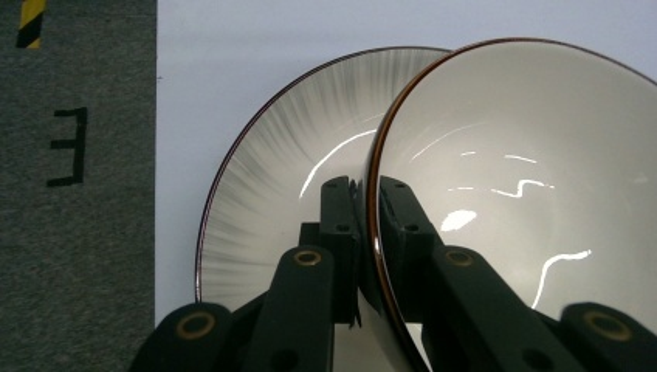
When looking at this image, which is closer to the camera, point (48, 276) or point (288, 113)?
point (288, 113)

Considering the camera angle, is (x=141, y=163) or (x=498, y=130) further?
(x=141, y=163)

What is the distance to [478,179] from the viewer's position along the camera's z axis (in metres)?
0.128

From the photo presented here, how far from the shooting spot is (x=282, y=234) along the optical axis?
0.434 ft

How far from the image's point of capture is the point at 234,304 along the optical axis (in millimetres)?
112

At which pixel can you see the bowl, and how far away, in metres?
(512, 179), 0.127 metres

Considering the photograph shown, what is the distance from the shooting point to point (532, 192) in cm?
12.8

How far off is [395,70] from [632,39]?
191 millimetres

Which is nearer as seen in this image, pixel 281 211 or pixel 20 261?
pixel 281 211

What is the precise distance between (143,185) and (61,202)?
172 millimetres

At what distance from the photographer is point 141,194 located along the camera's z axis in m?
0.769

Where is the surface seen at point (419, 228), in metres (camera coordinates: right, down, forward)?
(0.020, 0.009, 0.073)

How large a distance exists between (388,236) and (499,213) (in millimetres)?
75

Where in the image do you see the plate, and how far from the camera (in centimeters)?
(264, 202), 12.9 centimeters

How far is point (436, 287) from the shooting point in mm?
68

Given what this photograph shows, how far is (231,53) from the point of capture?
0.546ft

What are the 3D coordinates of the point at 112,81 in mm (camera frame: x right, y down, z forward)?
(-552, -268, 856)

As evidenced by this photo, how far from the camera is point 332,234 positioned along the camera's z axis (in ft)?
0.251

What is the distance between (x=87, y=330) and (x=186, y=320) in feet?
2.631
